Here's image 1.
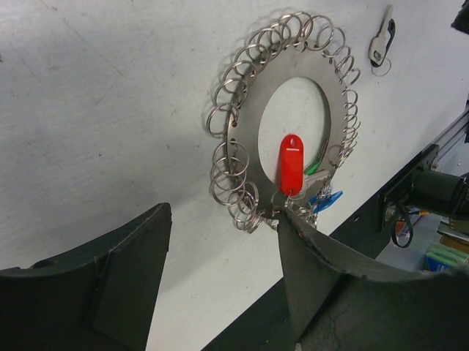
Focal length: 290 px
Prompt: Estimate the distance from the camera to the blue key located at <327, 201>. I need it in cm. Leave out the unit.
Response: 27.0

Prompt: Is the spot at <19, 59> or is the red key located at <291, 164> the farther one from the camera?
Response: red key located at <291, 164>

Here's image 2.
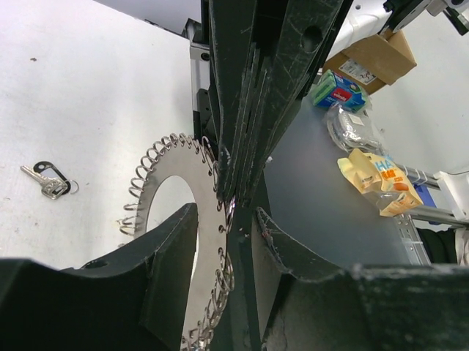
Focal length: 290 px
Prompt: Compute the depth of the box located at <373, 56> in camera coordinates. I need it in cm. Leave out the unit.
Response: 80.1

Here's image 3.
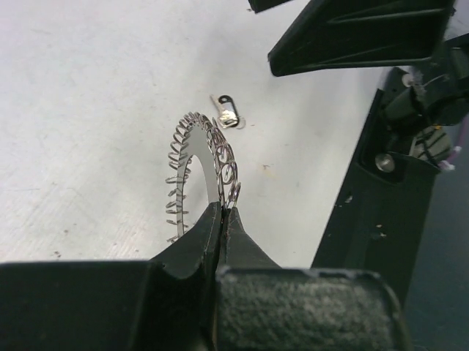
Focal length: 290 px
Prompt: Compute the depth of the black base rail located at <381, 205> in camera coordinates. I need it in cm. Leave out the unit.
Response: 39.8

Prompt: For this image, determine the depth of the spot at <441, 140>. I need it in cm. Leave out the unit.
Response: 45.0

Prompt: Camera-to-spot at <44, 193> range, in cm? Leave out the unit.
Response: 31.9

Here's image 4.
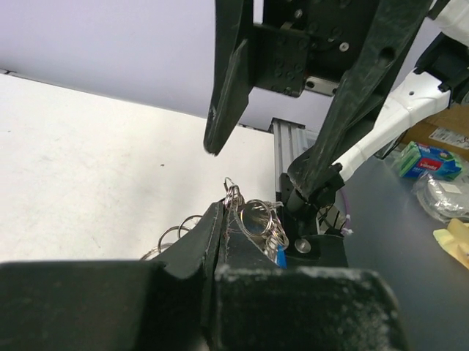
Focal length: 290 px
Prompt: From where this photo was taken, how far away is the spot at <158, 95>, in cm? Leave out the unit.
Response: 75.4

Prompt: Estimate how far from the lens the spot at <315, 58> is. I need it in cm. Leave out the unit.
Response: 16.6

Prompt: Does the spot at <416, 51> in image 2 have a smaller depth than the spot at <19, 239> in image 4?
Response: no

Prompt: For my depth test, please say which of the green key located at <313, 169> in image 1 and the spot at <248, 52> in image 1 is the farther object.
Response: green key located at <313, 169> in image 1

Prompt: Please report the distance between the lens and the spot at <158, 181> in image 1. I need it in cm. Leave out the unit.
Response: 16.3

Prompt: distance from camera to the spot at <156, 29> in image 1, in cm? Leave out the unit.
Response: 13.9

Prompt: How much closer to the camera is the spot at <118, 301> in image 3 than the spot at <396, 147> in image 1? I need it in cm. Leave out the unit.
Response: 35.1

